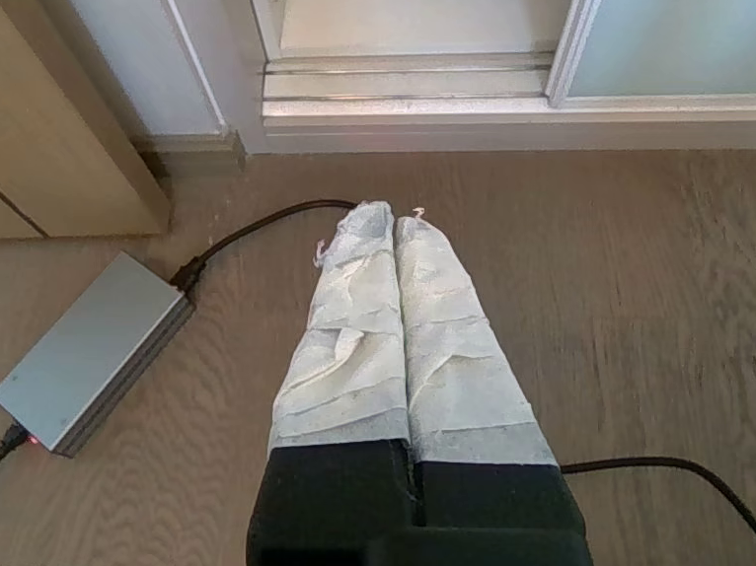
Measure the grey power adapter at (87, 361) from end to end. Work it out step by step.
Physical size ≈ 20.5 cm
Opposite edges: (27, 430), (161, 279)
Size in pixels = √((161 − 27)² + (430 − 279)²) = 202 px
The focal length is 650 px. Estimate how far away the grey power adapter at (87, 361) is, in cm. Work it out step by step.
Distance from the camera = focal length × physical size / size in pixels = 650 × 20.5 / 202 = 66.0 cm
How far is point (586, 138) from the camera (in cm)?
80.3
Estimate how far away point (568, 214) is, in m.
0.785
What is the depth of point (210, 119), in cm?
76.4
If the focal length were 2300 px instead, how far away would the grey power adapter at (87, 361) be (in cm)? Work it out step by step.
Distance from the camera = focal length × physical size / size in pixels = 2300 × 20.5 / 202 = 233.4 cm
